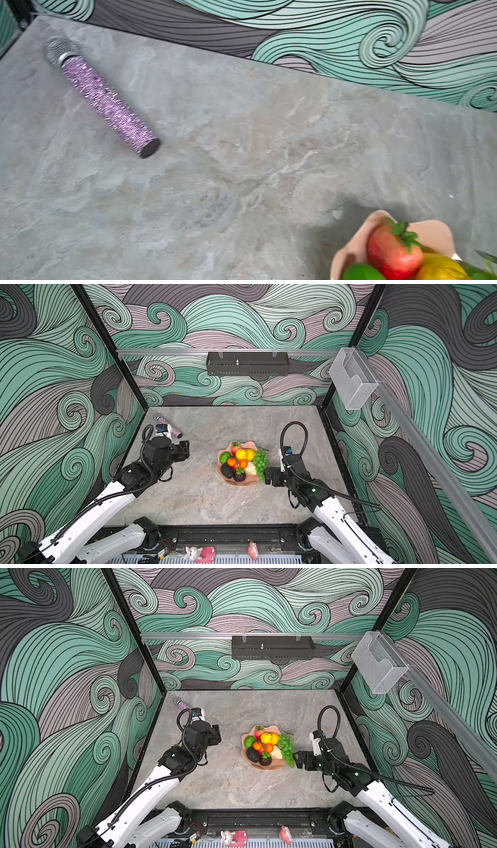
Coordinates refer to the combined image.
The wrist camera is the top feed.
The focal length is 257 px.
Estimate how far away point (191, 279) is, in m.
0.310
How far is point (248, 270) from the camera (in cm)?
33.0
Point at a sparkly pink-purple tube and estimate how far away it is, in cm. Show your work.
Position in the image: (108, 103)
Endpoints: (49, 40), (155, 150)
Size in the image = sqrt((155 - 49)^2 + (150 - 40)^2) = 153 px
Real size ≈ 23.1 cm
Depth = focal length * real size / size in the image = 257 * 23.1 / 153 = 38.8 cm
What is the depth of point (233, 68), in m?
0.523
